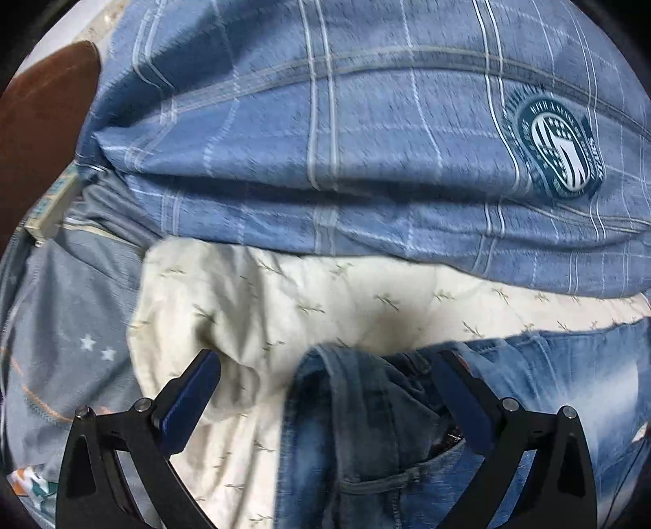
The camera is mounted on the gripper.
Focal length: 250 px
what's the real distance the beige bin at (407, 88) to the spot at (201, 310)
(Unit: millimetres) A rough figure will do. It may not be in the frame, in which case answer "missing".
missing
